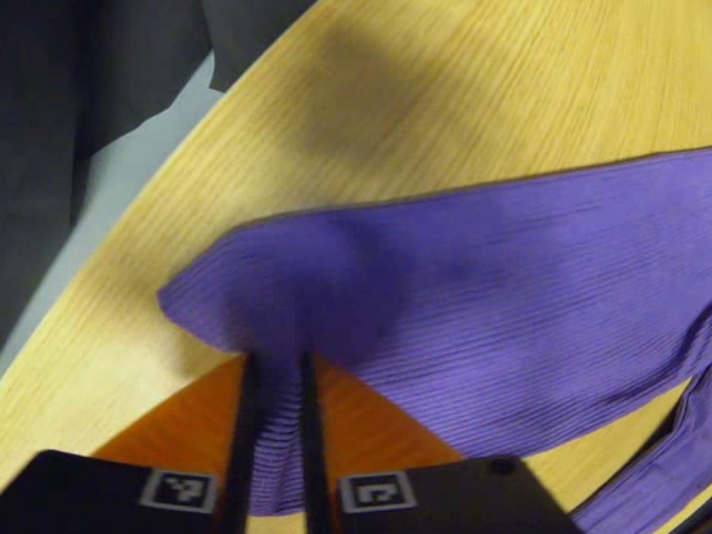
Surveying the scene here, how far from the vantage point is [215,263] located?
120mm

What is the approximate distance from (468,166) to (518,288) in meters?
0.06

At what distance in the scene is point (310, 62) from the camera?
0.13 metres

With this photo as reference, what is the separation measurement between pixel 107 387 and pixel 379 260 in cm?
10.9

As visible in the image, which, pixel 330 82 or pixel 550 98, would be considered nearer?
pixel 330 82

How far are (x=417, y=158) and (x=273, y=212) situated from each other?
0.183 ft

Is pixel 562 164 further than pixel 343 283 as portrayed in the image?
Yes

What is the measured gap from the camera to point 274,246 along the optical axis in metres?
0.12

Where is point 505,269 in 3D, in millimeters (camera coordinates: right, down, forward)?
(55, 3, 144)

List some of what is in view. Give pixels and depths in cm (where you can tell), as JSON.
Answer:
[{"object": "purple garment", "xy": [532, 296], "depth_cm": 14.8}, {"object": "wooden table", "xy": [480, 52], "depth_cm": 14.3}, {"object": "sleeve", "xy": [686, 438]}]

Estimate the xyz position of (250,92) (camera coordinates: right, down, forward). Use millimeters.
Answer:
(-34, -67, 123)

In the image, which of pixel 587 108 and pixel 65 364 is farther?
pixel 587 108

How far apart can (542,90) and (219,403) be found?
18.1cm

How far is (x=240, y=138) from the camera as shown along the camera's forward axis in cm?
12.5

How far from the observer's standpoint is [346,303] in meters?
0.13

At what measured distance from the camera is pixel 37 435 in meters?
0.12

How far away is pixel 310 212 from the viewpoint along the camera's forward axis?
0.408ft

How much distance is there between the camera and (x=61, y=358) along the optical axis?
0.389ft
